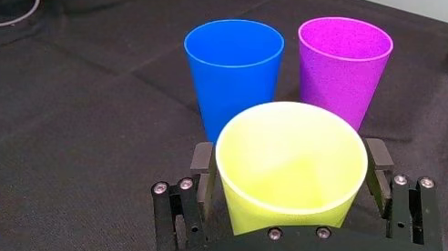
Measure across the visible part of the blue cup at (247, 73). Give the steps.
True size ~ 5.6 cm
Opposite edges: (194, 86), (280, 66)
Size in pixels = sqrt((280 - 194)**2 + (86 - 66)**2) = 88 px
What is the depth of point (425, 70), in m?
0.368
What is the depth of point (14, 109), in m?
0.289
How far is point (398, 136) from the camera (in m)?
0.282
